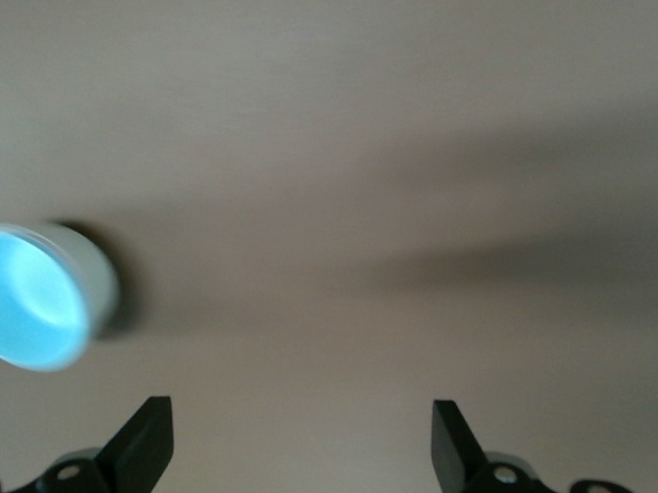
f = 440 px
Q1. Of the two, the spot at pixel (x=241, y=482) and the spot at pixel (x=454, y=51), which one is farther back?
A1. The spot at pixel (x=241, y=482)

Q2. Measure the spot at pixel (x=559, y=168) to the spot at pixel (x=241, y=482), straight line.
A2. 417 mm

Q3. Determine whether the spot at pixel (x=559, y=168) or the spot at pixel (x=239, y=376) is closer to the camera.
A3. The spot at pixel (x=559, y=168)

Q4. How far is the spot at pixel (x=382, y=215) located from the spot at pixel (x=51, y=451)?
A4. 454 mm

Q5. Is the gap between the camera and the spot at pixel (x=382, y=215) smaller than 710 mm?
A5. Yes

Q6. The spot at pixel (x=616, y=298) — depth?
A6. 327 mm

Q7. How far does the spot at pixel (x=454, y=51) sit from the spot at pixel (x=239, y=376)?
A7. 323 mm

Q8. What is the distance between the camera and the spot at pixel (x=51, y=451)?
A8. 488 mm

